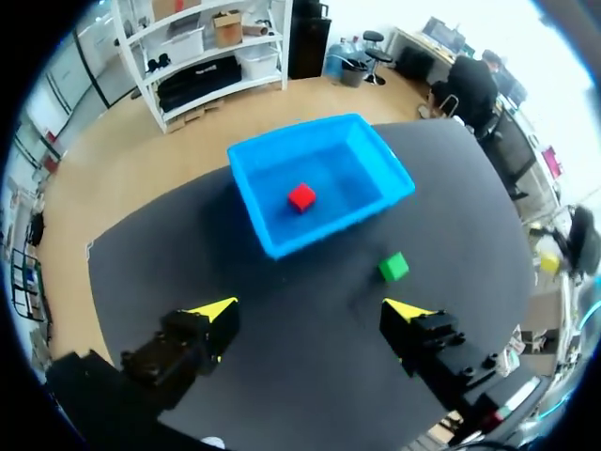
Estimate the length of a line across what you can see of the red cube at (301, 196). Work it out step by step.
True size ≈ 3.5 cm
Endpoints: (293, 206), (310, 188)
Apparent size = √((310 - 293)² + (206 - 188)²) = 25 px
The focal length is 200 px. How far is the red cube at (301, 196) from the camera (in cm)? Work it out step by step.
Depth = focal length × true size / apparent size = 200 × 3.5 / 25 = 28.0 cm
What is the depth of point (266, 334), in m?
0.242
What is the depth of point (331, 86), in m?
1.516
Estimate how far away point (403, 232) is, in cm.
30.9
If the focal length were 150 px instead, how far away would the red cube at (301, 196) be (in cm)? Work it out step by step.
Depth = focal length × true size / apparent size = 150 × 3.5 / 25 = 21.0 cm
